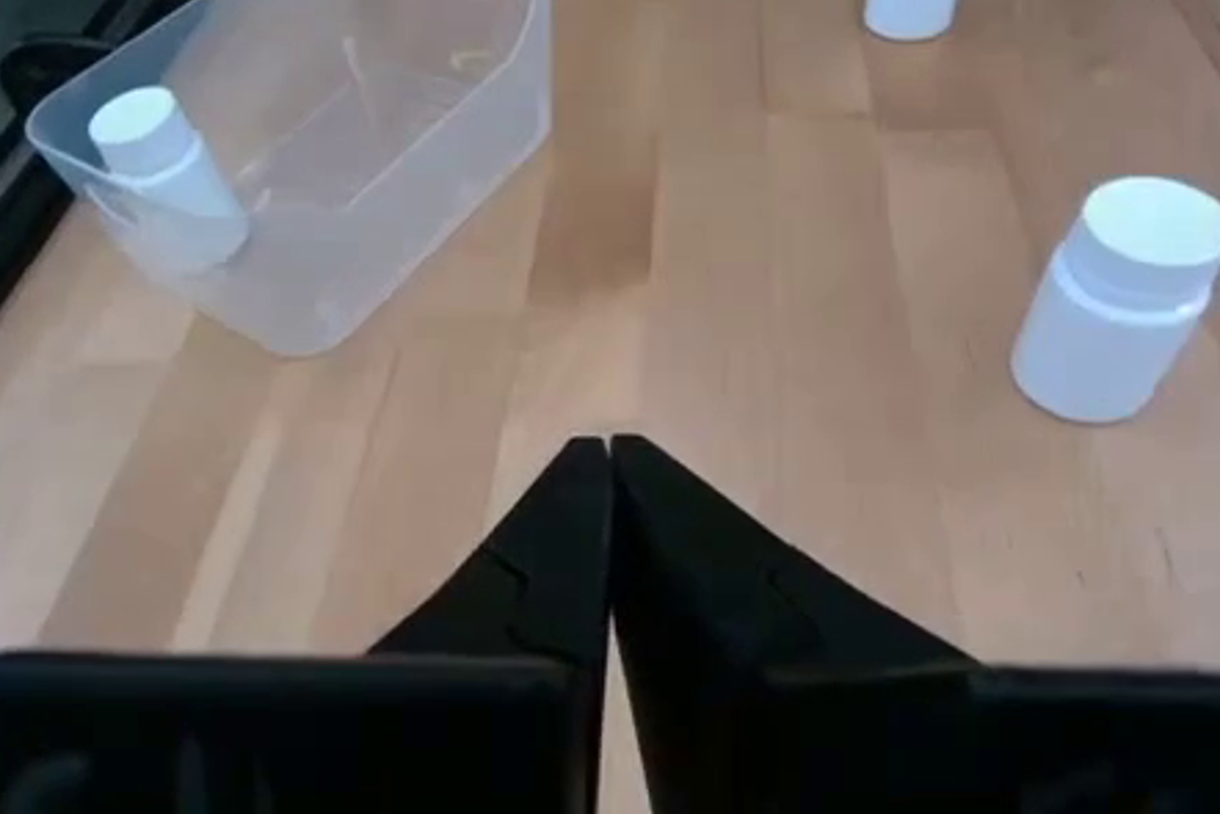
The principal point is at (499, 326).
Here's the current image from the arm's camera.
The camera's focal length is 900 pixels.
Q: Please state where the bottle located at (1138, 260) is relative to the camera as three numbers (x, y, z) in cm, using axes x right, y up, z backward.
A: [16.8, 1.7, -23.3]
